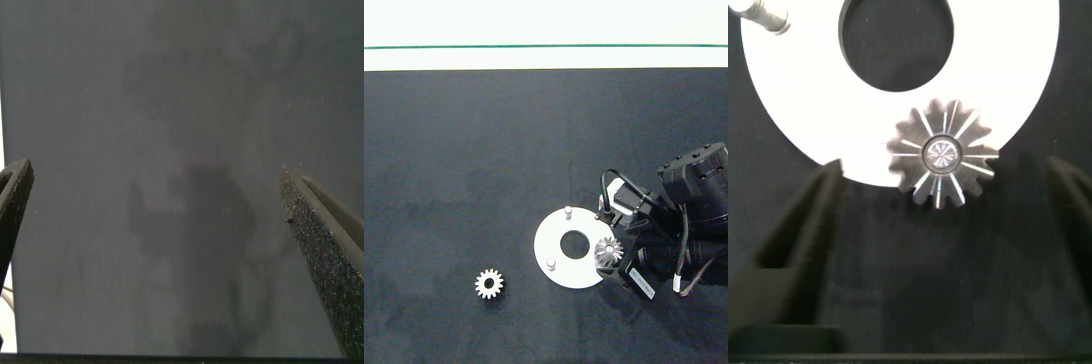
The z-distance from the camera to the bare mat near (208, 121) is 34.8 centimetres.
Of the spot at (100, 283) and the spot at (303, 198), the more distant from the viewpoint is the spot at (100, 283).
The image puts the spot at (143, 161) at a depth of 35.6 centimetres.
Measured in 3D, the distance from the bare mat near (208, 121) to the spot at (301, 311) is 21.6 centimetres.
